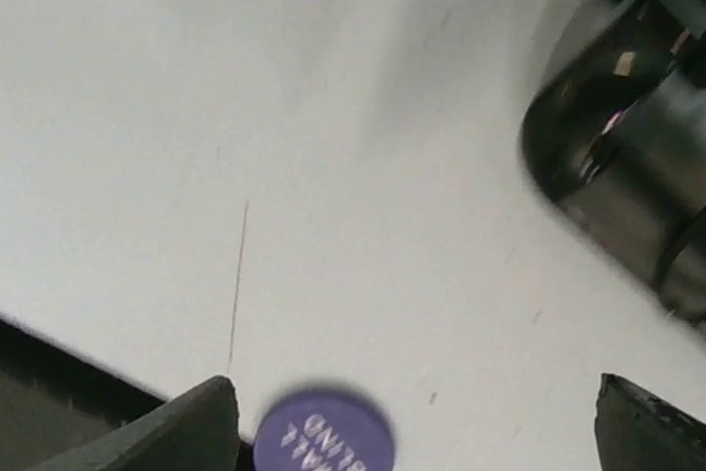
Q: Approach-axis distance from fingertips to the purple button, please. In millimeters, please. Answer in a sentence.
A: Along the tool axis, the purple button sits beyond the tool tip by 28 millimetres.
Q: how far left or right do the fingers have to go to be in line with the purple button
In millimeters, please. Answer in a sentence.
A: With respect to the gripper tips, the lateral displacement of the purple button is 32 millimetres left.
